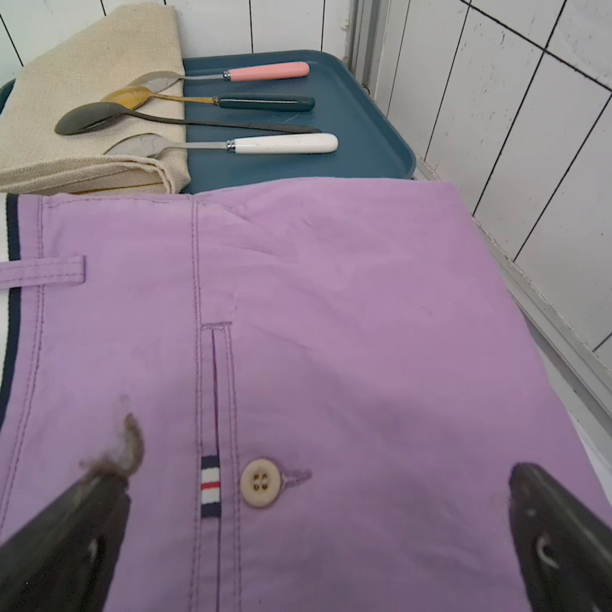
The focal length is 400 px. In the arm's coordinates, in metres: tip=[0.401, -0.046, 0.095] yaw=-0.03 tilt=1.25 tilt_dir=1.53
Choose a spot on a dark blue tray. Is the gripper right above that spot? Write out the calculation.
Dark blue tray: at (375, 154)
Going straight down, the gripper lands at: (317, 551)
Gap right in the image ≈ 0.048 m
Gap up in the image ≈ 0.282 m
Image right, in the arm's axes = (cos(yaw), sin(yaw)) = (cos(-0.03), sin(-0.03)) = (1.000, -0.030)
Image up, in the arm's axes = (-sin(yaw), cos(yaw)) = (0.030, 1.000)
Move = gap right × image right + gap up × image up = 0.048 × (1.000, -0.030) + 0.282 × (0.030, 1.000) = (0.056, 0.281) m
New position = tip + move = (0.401, -0.046) + (0.056, 0.281) = (0.457, 0.235) m
Distance to move = √(0.056² + 0.281²) = 0.287 m
Lined up (within 0.02 m)? 0.287 ≥ 0.02, so no
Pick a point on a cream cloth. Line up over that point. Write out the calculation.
Cream cloth: at (60, 78)
Going straight down, the gripper lands at: (317, 551)
Gap right in the image ≈ -0.232 m
Gap up in the image ≈ 0.318 m
Image right, in the arm's axes = (cos(yaw), sin(yaw)) = (cos(-0.03), sin(-0.03)) = (1.000, -0.030)
Image up, in the arm's axes = (-sin(yaw), cos(yaw)) = (0.030, 1.000)
Move = gap right × image right + gap up × image up = -0.232 × (1.000, -0.030) + 0.318 × (0.030, 1.000) = (-0.222, 0.325) m
New position = tip + move = (0.401, -0.046) + (-0.222, 0.325) = (0.179, 0.279) m
Distance to move = √((-0.222)² + 0.325²) = 0.394 m
Lined up before the move (within 0.02 m)? 0.394 ≥ 0.02, so no
